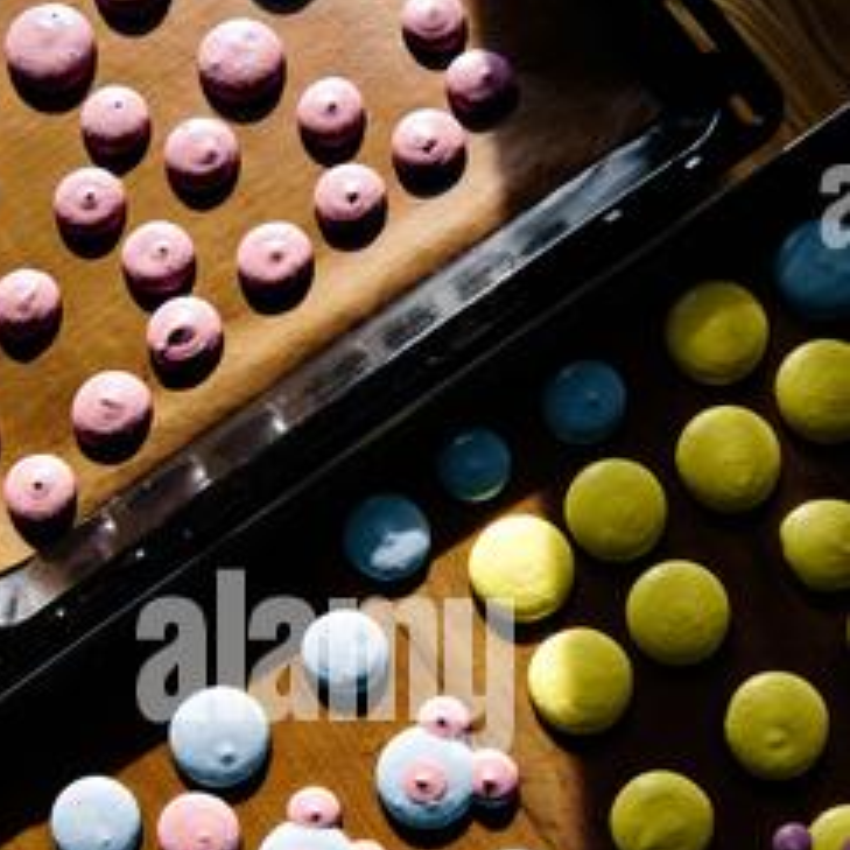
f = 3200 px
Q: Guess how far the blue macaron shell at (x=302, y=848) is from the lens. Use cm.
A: 120
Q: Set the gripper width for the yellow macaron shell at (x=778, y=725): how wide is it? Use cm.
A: 4
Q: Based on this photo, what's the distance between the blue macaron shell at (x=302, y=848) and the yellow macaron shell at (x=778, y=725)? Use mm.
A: 183
